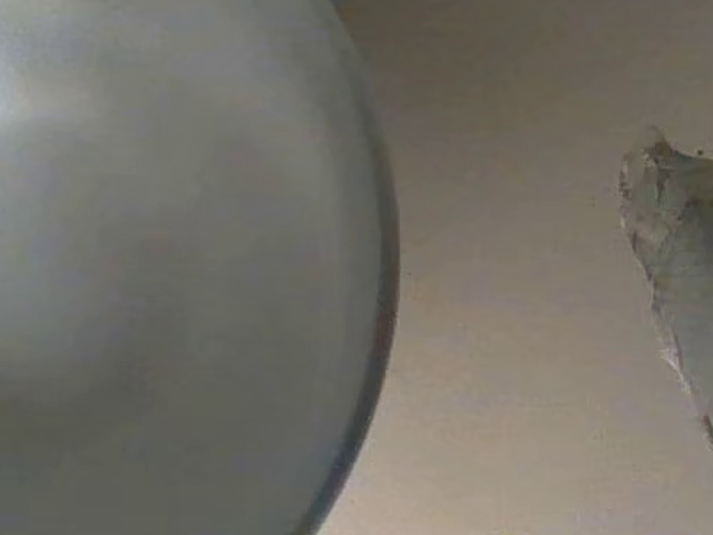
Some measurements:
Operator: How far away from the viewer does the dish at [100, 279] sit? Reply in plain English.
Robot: The depth is 15.7 centimeters.
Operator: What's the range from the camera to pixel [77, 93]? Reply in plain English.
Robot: I'd say 15.4 centimeters.
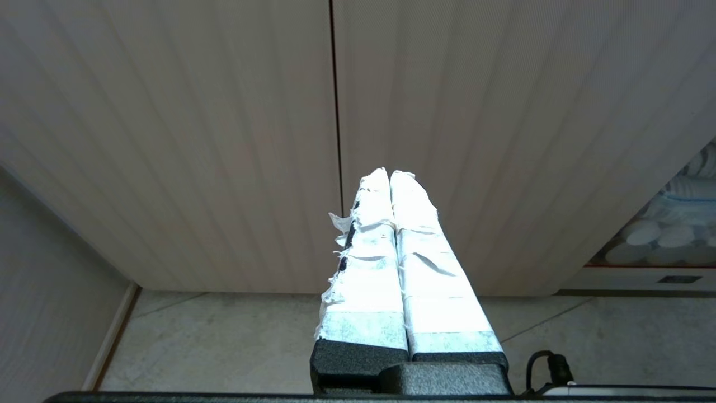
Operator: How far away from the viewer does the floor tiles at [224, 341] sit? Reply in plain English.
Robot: The depth is 72.6 centimeters.
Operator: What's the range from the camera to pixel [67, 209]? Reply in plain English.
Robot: I'd say 52.2 centimeters.
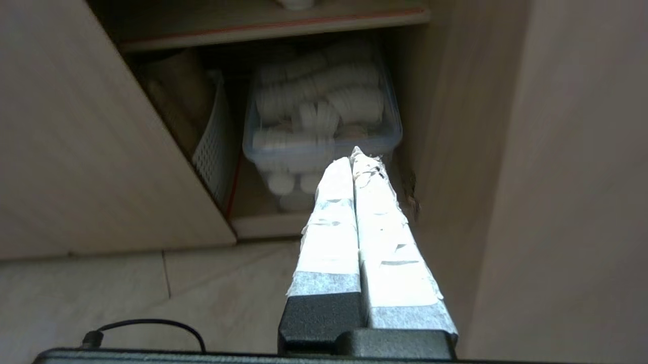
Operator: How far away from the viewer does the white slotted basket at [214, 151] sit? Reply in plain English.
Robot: The depth is 73.4 centimeters.
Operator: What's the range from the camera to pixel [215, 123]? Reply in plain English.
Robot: I'd say 72.8 centimeters.
